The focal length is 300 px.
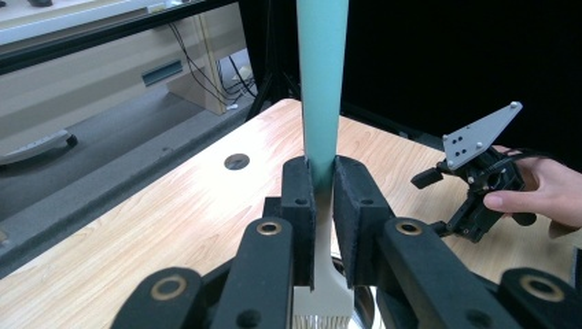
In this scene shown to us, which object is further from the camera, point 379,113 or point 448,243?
point 379,113

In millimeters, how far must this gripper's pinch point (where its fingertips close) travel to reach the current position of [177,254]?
374

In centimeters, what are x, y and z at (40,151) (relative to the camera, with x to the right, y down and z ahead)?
(-125.4, -6.7, 147.7)

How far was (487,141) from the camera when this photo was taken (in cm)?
31.4

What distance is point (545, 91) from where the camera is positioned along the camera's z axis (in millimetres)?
741

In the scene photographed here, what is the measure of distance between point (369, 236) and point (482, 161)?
12.16 inches

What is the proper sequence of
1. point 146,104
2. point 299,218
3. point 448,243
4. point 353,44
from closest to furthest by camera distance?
1. point 299,218
2. point 448,243
3. point 353,44
4. point 146,104

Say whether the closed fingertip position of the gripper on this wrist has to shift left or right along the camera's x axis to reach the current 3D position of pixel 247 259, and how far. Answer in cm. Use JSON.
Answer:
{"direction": "left", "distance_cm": 1.8}

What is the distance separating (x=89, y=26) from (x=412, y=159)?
1215 millimetres

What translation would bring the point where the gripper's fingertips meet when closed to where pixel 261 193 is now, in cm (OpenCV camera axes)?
(-6.0, 4.2, 39.2)

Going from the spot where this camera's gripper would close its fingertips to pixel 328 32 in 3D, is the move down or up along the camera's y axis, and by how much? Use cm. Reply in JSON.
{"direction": "up", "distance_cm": 4.1}

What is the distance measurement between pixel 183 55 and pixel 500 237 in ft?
4.852

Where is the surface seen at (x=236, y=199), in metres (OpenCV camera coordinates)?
(-0.091, 0.058, 0.498)

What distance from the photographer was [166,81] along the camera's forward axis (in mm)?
1457

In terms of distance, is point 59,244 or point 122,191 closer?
point 59,244

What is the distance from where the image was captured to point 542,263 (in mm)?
381

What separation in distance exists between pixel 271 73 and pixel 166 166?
680 millimetres

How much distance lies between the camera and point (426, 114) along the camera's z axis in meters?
0.991

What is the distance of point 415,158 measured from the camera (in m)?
0.551

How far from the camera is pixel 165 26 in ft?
4.339

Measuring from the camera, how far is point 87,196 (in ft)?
4.337

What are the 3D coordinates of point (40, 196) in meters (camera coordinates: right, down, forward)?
(-1.135, 0.145, 1.337)

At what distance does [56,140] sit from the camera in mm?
1514

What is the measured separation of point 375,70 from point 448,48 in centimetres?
24.8

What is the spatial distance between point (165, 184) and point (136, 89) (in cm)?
102.3

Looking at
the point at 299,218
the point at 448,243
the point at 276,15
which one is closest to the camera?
the point at 299,218

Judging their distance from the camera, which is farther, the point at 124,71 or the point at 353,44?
the point at 124,71
